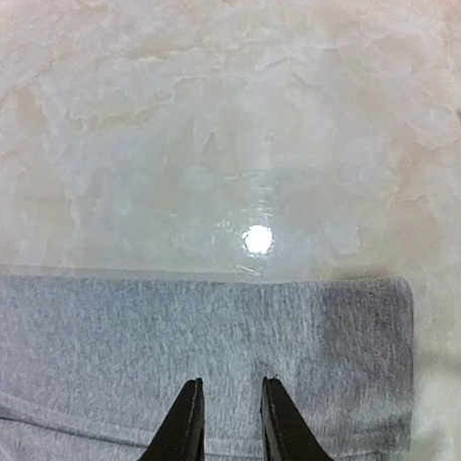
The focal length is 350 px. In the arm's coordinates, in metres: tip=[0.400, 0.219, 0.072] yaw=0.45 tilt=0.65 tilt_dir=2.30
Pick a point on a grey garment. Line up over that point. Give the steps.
Grey garment: pixel (54, 369)
Going straight down, the gripper lands at: (261, 349)
Offset right in the image ≈ -0.129 m
Offset up in the image ≈ -0.022 m
Image right, in the arm's axes = (cos(yaw), sin(yaw)) = (cos(0.45), sin(0.45)) = (0.900, 0.435)
Image up, in the arm's axes = (-sin(yaw), cos(yaw)) = (-0.435, 0.900)
Move = offset right × image right + offset up × image up = -0.129 × (0.900, 0.435) + (-0.022) × (-0.435, 0.900) = (-0.107, -0.076) m
Target = tip + move = (0.400, 0.219) + (-0.107, -0.076) = (0.293, 0.143) m
Distance to move = √((-0.107)² + (-0.076)²) = 0.131 m
Lined up before moving (within 0.02 m)? 0.131 ≥ 0.02, so no
